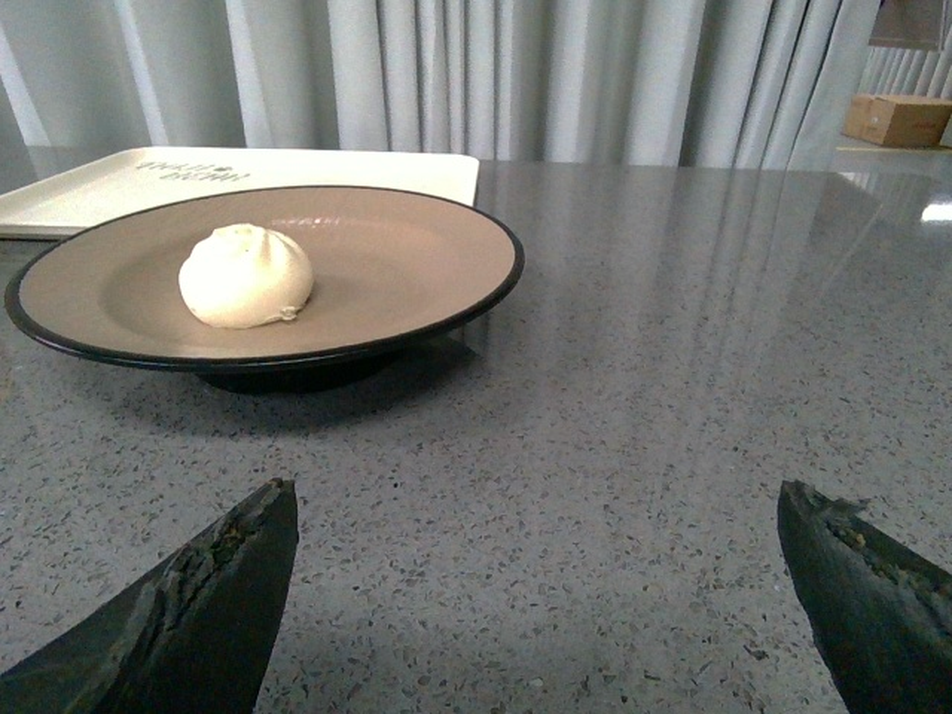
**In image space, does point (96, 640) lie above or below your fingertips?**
below

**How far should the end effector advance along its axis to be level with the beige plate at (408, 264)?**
0.236 m

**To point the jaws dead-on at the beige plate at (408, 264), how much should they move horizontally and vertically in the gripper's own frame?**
0.046 m left / 0.046 m down

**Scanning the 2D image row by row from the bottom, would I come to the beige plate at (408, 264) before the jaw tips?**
no

